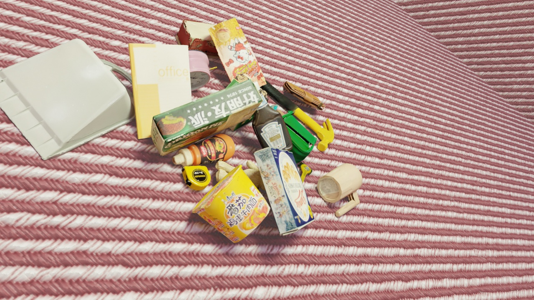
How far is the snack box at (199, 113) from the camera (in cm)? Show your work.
Edge pixels: (151, 138), (259, 94)
Actual size ≈ 26.0 cm
Apparent size = √((259 - 151)² + (138 - 94)²) = 117 px
Focal length ≈ 380 px
Distance from the camera = focal length · actual size / apparent size = 380 · 26.0 / 117 = 84.4 cm
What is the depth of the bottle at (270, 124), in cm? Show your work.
Edge pixels: (267, 103), (287, 150)
Actual size ≈ 12.7 cm
Apparent size = √((287 - 267)² + (150 - 103)²) = 51 px
Distance from the camera = focal length · actual size / apparent size = 380 · 12.7 / 51 = 94.6 cm
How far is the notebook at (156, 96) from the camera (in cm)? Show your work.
Edge pixels: (139, 43), (148, 138)
Actual size ≈ 21.7 cm
Apparent size = √((148 - 139)² + (138 - 43)²) = 95 px
Distance from the camera = focal length · actual size / apparent size = 380 · 21.7 / 95 = 86.8 cm
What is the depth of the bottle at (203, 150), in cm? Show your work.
Edge pixels: (172, 158), (235, 147)
Actual size ≈ 14.6 cm
Apparent size = √((235 - 172)² + (158 - 147)²) = 64 px
Distance from the camera = focal length · actual size / apparent size = 380 · 14.6 / 64 = 86.7 cm
